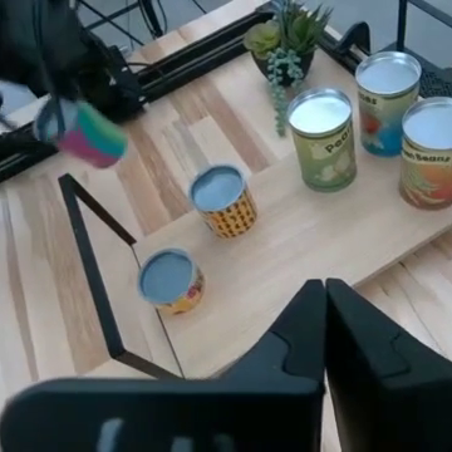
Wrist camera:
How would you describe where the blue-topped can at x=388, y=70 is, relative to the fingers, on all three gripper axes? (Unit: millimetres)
100 to the right, 61 up, 369 forward

